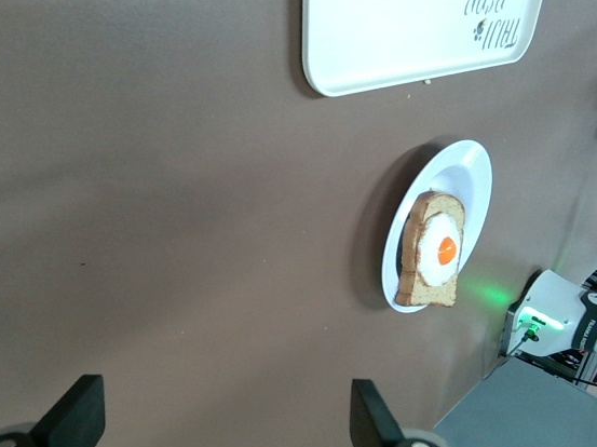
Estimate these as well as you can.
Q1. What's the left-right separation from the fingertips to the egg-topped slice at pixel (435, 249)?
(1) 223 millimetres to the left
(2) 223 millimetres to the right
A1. (2)

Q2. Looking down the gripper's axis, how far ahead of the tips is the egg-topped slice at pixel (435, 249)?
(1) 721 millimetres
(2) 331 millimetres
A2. (2)

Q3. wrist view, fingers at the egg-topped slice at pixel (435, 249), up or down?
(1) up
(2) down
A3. (1)

